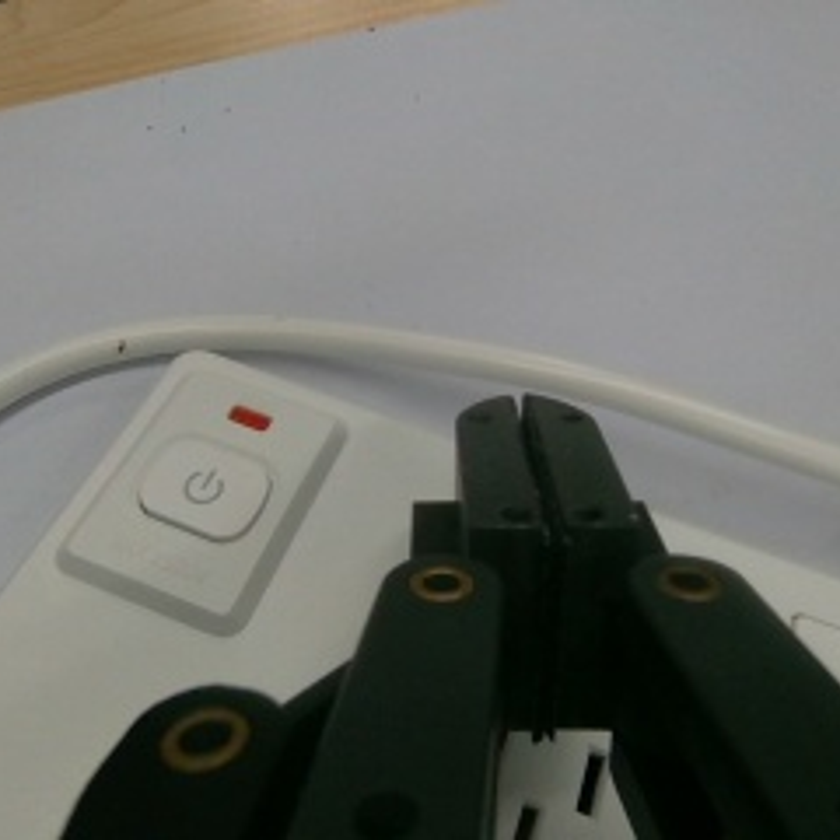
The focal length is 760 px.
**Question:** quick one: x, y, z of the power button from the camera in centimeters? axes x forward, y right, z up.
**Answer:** (11.2, -3.4, -0.9)

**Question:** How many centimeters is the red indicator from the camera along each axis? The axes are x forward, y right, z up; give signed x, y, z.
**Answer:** (12.0, -3.1, 0.1)

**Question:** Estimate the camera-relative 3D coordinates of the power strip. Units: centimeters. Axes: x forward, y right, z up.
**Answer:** (10.4, -3.4, -2.2)

